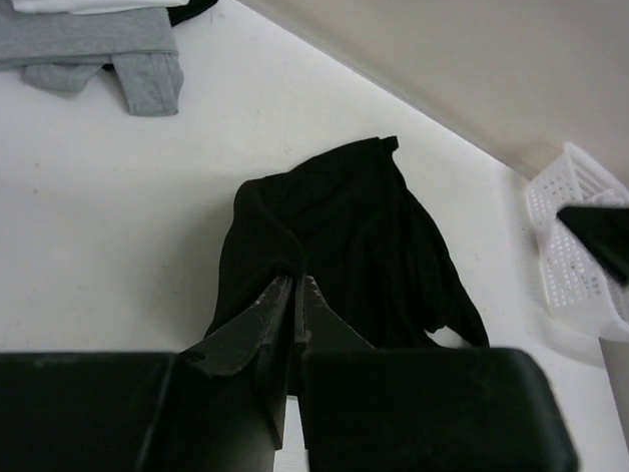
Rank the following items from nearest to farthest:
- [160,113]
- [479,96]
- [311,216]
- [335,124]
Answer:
1. [160,113]
2. [311,216]
3. [335,124]
4. [479,96]

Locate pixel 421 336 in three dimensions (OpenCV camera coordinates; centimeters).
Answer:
(12.9, 12.1, 47.2)

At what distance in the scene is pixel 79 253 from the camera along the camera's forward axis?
0.31 meters

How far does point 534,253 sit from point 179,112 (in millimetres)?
637

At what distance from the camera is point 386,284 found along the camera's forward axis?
467 millimetres

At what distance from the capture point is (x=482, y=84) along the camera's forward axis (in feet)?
2.14

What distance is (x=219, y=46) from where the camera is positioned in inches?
18.62

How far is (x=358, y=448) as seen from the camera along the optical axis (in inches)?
1.12

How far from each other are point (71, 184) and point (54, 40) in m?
0.13

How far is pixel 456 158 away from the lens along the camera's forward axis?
0.68 metres

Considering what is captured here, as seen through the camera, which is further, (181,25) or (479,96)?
(479,96)

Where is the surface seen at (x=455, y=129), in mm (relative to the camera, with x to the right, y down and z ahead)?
(264, -199, 738)

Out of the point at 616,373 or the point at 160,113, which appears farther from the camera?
the point at 616,373

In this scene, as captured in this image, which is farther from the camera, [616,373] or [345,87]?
[616,373]

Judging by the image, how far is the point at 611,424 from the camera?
2.106 ft

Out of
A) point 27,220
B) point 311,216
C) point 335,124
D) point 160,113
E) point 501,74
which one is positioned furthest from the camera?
point 501,74

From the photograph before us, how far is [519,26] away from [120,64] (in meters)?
0.53

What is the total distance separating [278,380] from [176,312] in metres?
0.27

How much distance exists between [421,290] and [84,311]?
1.230 feet

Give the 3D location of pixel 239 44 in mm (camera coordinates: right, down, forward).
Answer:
(-95, -242, 493)

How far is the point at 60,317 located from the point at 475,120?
2.322 ft

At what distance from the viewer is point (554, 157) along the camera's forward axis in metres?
0.78

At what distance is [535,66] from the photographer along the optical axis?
0.61 meters
